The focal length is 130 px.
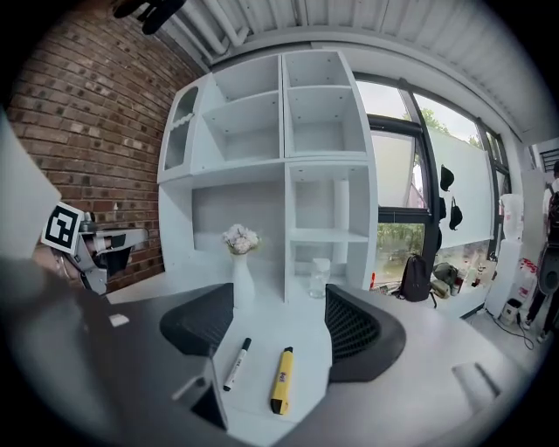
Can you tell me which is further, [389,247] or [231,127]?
[389,247]

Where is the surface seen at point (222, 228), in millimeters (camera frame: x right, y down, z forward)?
(-371, 45, 831)

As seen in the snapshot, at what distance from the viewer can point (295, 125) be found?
62.1cm

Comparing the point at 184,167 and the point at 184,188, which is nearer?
the point at 184,167

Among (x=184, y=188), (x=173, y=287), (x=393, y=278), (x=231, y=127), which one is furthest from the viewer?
(x=393, y=278)

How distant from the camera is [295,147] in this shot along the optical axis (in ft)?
2.103

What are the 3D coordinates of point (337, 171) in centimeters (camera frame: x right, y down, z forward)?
(21.4, -18.2, 43.9)

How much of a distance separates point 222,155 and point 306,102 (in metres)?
0.525

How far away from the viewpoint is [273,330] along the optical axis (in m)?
0.315

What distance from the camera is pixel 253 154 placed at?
69.3cm

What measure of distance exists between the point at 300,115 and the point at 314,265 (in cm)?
68.6

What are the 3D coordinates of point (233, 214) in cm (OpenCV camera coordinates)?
(-28.2, -4.5, 80.2)

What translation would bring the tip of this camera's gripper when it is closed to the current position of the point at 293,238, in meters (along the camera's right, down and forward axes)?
(0.054, 0.003, 0.319)

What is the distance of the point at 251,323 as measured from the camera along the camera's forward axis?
340 mm

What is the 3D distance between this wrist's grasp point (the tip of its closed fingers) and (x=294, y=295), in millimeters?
453

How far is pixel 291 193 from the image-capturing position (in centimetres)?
43.9

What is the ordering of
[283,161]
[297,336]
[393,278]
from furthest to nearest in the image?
1. [393,278]
2. [283,161]
3. [297,336]

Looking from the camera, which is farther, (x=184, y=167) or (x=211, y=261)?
(x=211, y=261)

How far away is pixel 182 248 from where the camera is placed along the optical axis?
2.386 ft

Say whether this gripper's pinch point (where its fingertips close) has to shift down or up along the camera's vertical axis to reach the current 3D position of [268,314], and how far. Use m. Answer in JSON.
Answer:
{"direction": "down", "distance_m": 0.255}

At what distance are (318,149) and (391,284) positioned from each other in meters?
1.240

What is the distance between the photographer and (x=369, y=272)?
1.222 feet

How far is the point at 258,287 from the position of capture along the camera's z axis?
1.802 ft

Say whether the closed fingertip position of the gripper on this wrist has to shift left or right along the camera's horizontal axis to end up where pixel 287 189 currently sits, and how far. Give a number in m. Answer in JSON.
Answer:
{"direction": "right", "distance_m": 0.037}

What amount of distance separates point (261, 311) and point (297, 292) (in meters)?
0.171

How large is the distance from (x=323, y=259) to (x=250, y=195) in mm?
539

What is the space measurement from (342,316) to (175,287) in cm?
70.3
